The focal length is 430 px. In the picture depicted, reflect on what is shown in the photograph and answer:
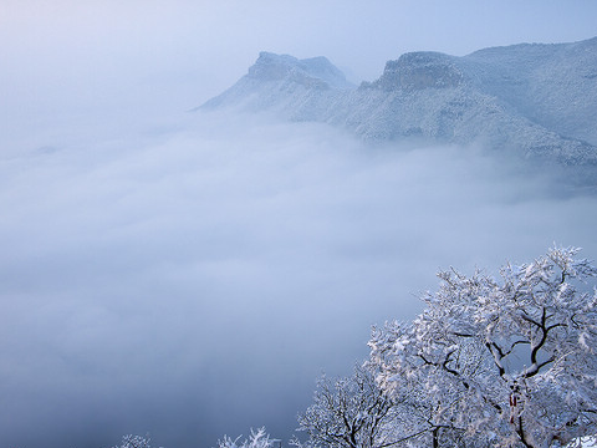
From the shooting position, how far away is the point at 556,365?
8.33 meters

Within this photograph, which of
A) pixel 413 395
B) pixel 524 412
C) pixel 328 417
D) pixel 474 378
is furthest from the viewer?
pixel 328 417

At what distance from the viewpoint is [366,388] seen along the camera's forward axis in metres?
25.9

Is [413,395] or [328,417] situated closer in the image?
[413,395]

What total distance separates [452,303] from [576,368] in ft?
10.1

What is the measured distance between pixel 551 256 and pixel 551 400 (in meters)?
3.21

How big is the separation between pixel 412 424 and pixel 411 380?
31.8ft

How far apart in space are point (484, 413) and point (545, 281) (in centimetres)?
320

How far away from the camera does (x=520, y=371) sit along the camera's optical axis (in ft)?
31.4

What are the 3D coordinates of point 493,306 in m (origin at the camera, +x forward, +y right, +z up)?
(8.62, 4.18, -1.83)

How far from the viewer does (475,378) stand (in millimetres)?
9480

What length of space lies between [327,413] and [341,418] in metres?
1.70

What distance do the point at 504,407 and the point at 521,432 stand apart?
0.59 meters

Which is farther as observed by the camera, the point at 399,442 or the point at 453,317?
the point at 399,442

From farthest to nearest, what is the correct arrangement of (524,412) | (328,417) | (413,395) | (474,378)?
(328,417) > (413,395) > (474,378) > (524,412)

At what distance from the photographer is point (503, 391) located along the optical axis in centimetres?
898

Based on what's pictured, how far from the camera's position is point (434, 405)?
35.9ft

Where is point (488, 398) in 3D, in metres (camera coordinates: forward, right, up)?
(8.90, 4.24, -3.96)

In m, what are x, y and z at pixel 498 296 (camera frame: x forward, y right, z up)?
(8.73, 4.34, -1.64)

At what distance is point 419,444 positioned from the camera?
16.0 metres

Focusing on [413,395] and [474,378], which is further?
[413,395]

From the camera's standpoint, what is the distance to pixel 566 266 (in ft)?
29.0

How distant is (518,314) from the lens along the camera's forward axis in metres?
8.71
